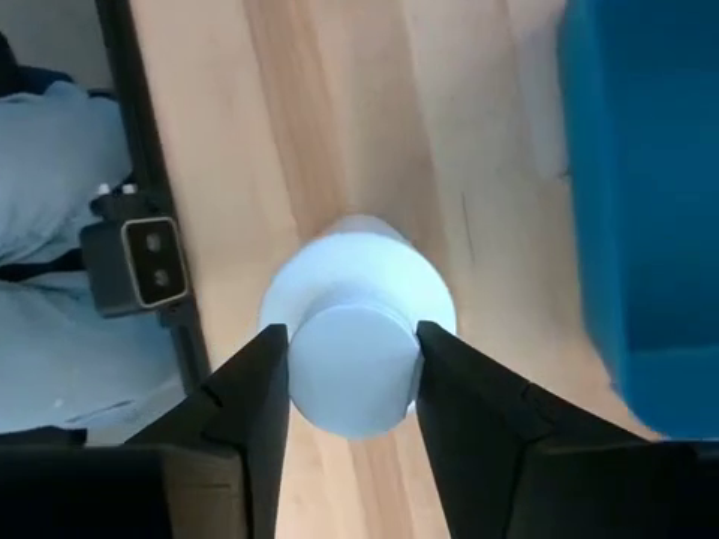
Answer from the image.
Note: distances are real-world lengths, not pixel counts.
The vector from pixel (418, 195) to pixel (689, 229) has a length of 12.2 centimeters.
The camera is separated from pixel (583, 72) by 18.3 centimeters.
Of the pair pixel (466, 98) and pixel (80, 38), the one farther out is pixel (80, 38).
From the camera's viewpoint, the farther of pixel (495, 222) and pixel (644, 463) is pixel (495, 222).
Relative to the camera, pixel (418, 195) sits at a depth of 24.7 centimeters.
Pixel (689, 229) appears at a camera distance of 23.4 centimeters.
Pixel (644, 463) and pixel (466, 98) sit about 21.9 centimeters from each other.
